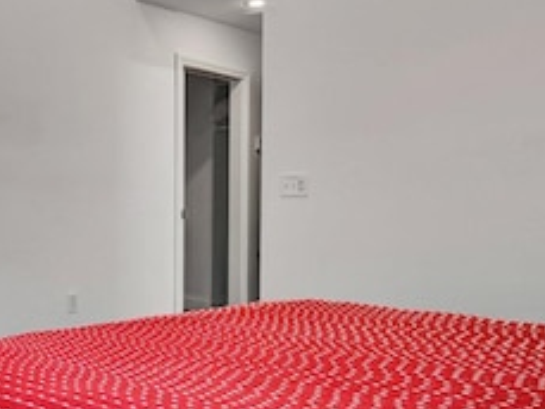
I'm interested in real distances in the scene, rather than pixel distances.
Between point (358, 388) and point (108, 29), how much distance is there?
356 cm

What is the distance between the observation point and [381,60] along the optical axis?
363cm

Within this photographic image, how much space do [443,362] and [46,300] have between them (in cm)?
286

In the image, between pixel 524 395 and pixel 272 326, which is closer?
pixel 524 395

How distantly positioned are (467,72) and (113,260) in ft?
7.52

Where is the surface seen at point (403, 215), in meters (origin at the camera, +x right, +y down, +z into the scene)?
(0.56, 0.05, 3.55)

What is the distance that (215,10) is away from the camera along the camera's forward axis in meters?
5.05

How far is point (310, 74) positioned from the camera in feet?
12.5

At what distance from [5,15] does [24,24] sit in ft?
0.45

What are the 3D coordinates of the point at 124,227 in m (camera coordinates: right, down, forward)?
(-0.96, 0.15, 4.55)

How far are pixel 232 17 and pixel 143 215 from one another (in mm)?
1645

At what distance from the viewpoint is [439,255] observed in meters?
3.46

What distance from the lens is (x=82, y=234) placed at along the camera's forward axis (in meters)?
4.27

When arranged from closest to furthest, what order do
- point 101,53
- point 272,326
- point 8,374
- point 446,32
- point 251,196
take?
point 8,374, point 272,326, point 446,32, point 101,53, point 251,196

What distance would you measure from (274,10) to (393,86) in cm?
80

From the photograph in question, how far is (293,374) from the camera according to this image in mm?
1561

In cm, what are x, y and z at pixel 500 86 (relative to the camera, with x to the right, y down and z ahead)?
(91, -49, 336)

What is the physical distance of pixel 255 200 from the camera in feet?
18.1

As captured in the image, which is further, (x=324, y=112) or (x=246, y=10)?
(x=246, y=10)

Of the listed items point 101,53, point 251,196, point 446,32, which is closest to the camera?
point 446,32

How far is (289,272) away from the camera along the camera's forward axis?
3856 mm

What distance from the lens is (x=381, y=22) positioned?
3632mm

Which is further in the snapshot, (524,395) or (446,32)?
(446,32)
